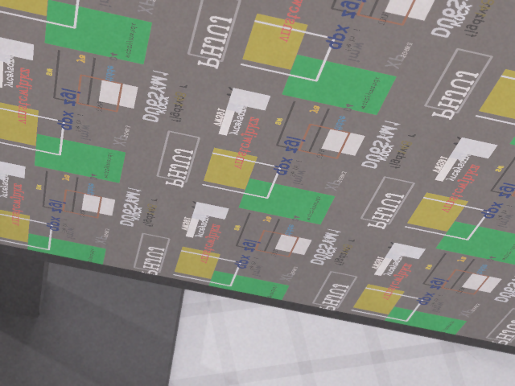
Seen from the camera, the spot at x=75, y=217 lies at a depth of 60.4 cm.
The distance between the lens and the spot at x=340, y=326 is 78.4 cm.
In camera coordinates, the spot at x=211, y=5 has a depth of 45.4 cm.
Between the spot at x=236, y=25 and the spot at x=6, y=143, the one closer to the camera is the spot at x=236, y=25.
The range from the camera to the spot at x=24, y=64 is 50.0 cm.
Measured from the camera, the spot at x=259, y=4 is 45.0 cm away.
